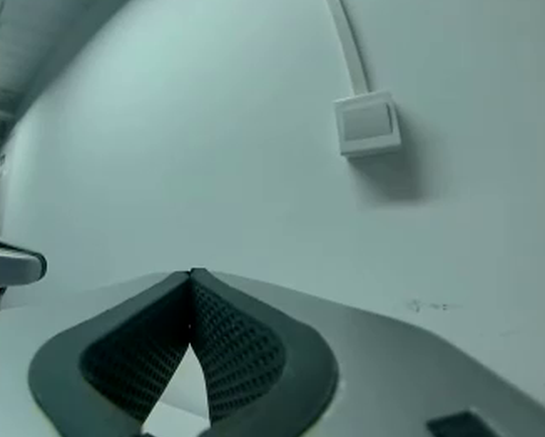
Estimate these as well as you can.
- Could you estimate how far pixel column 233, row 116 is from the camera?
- Roughly 505 mm from the viewpoint.
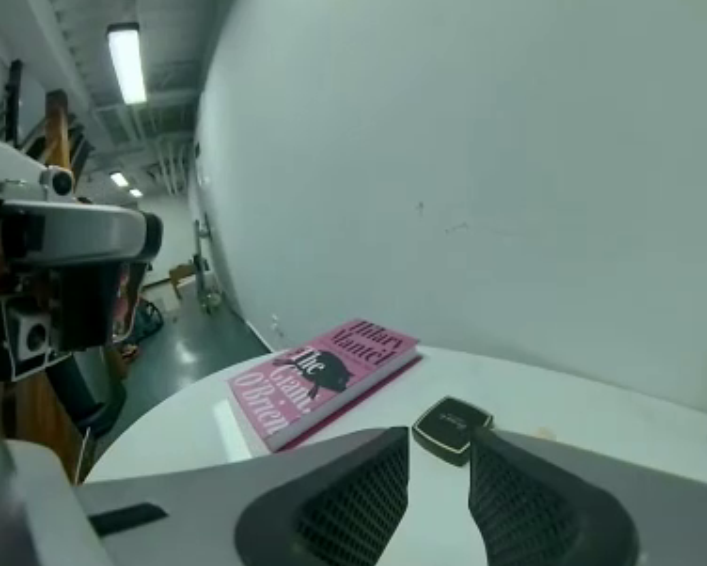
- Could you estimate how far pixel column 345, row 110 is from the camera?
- Roughly 557 mm from the viewpoint.
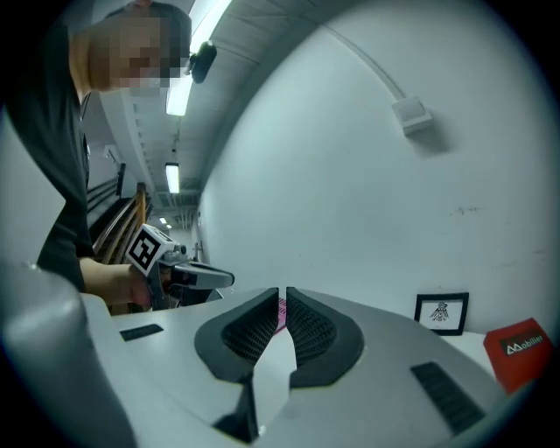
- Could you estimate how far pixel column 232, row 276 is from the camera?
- Roughly 227 mm from the viewpoint.
